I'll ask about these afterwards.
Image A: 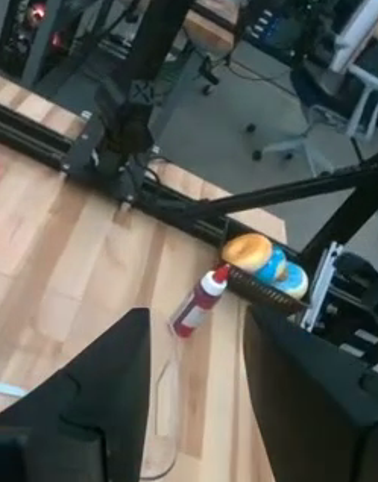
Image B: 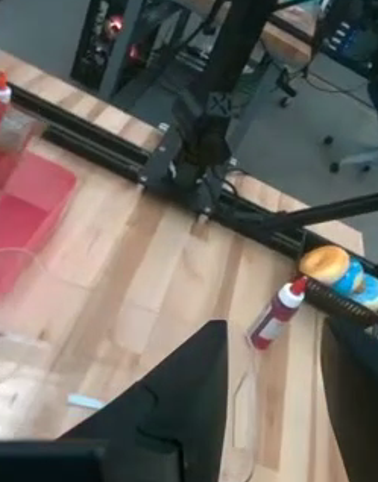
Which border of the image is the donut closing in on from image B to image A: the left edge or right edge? Left edge.
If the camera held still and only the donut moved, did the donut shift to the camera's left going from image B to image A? Yes.
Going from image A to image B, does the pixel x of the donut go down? No.
